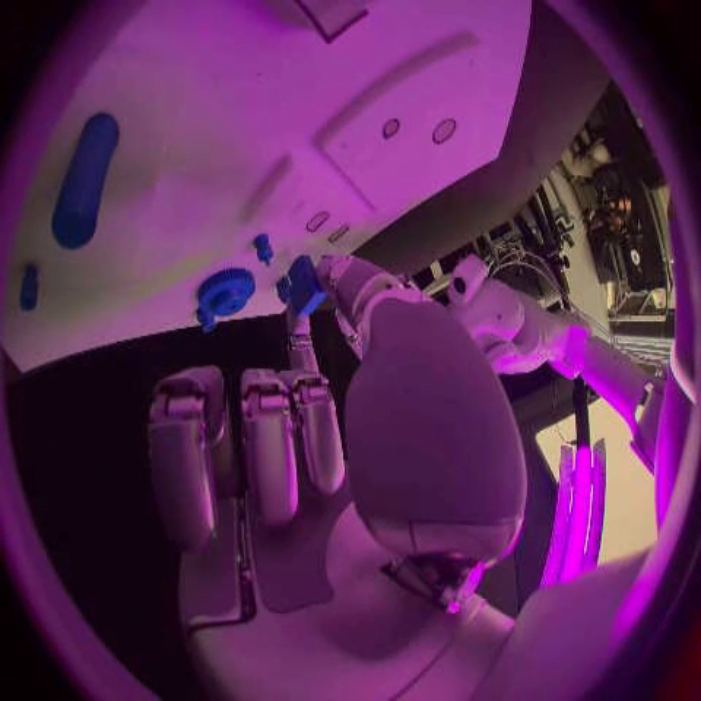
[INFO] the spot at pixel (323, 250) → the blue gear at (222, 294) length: 112 mm
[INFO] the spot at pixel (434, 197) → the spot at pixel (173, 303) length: 306 mm
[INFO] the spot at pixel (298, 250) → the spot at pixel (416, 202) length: 142 mm
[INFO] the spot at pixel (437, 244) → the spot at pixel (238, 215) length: 410 mm
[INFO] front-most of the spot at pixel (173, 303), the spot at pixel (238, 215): the spot at pixel (238, 215)
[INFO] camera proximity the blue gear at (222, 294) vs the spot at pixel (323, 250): the blue gear at (222, 294)
